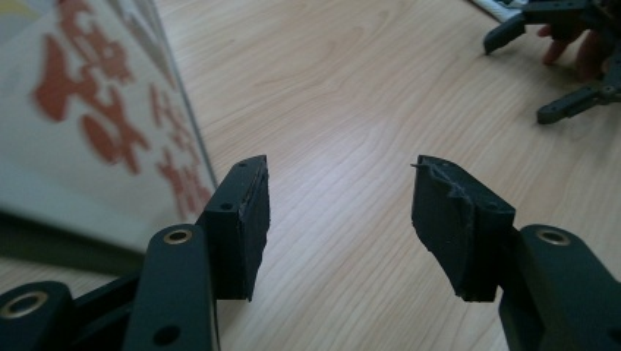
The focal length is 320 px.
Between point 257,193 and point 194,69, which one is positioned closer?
point 257,193

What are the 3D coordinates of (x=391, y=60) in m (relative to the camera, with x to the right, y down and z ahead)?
(0.078, -0.111, 0.305)

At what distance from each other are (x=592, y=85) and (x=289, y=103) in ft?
0.816

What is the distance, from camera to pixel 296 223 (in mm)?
204

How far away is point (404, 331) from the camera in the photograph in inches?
7.00

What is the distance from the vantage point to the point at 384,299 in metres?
0.186

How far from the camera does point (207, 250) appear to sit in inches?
2.70

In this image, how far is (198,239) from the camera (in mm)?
70

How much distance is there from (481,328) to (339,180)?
0.124 m

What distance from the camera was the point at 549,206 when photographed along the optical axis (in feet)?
0.780

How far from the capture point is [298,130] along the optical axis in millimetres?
244

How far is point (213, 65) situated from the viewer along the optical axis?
27.0cm

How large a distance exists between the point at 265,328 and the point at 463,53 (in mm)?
320

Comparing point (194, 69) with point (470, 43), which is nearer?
point (194, 69)

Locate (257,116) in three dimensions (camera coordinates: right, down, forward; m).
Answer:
(-0.041, -0.046, 0.246)

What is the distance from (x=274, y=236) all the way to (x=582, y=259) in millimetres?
157

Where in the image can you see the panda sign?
[81, 125]

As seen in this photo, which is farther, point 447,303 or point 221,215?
point 447,303
